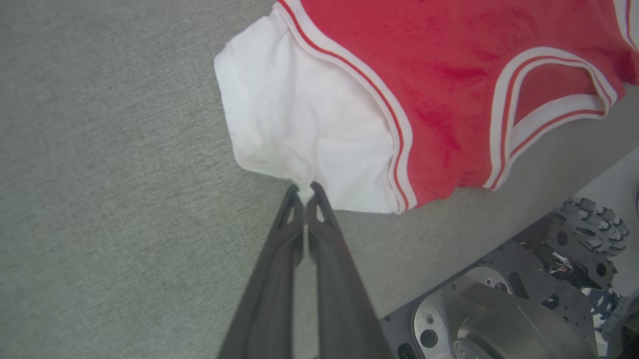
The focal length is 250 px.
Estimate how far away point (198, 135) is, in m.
0.150
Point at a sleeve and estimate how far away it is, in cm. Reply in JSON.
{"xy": [299, 120], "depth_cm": 14.6}
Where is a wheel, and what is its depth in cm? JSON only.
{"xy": [589, 234], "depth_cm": 36.9}
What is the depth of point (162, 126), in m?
0.147
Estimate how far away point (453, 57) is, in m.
0.170
